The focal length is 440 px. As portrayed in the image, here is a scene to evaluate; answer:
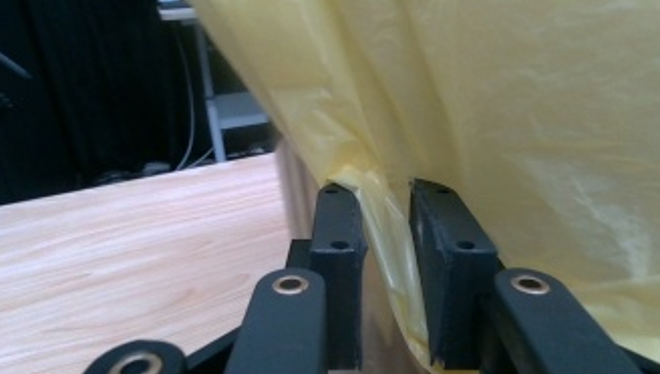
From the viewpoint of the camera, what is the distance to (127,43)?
183.0 centimetres

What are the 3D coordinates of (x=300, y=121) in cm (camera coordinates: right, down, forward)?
(-0.7, -1.6, 10.9)

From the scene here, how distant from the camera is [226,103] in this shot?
1863 mm

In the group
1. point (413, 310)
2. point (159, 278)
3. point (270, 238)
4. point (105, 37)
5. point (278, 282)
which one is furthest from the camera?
point (105, 37)

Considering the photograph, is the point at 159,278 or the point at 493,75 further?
the point at 159,278

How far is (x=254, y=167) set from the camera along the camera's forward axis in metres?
0.527

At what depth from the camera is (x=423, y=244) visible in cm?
9.1

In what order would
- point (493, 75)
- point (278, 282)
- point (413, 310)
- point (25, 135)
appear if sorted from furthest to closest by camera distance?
point (25, 135)
point (493, 75)
point (413, 310)
point (278, 282)

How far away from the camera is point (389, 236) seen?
9.7cm

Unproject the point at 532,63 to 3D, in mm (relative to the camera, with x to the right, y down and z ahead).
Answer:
(57, -35, 121)

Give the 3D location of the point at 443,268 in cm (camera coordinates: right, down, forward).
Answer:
(2.0, 1.5, 7.8)

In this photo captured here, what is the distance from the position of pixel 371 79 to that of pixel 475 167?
0.035 meters

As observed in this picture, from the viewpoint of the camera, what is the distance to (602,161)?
0.125 m

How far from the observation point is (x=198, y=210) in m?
0.439

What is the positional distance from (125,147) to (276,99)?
2097 millimetres

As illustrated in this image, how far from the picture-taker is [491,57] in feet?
0.395

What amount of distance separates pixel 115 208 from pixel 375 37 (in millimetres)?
411

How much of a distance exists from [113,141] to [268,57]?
6.867 feet

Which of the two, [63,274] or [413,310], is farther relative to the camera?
[63,274]

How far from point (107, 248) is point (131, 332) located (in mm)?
119

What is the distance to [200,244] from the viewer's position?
15.13 inches

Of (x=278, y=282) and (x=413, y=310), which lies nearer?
(x=278, y=282)

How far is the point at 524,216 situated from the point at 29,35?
77.84 inches
